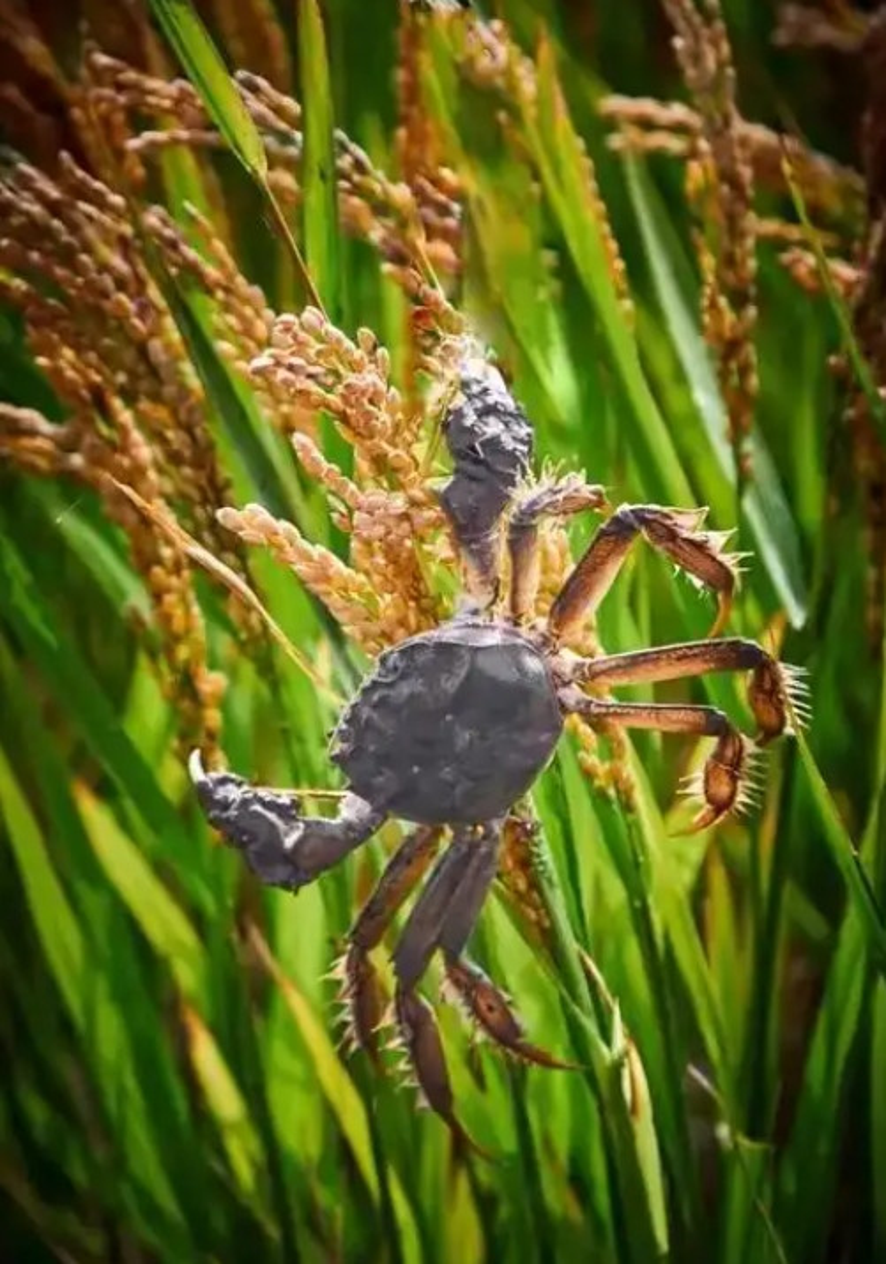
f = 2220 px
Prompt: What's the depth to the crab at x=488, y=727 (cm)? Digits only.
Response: 56.5

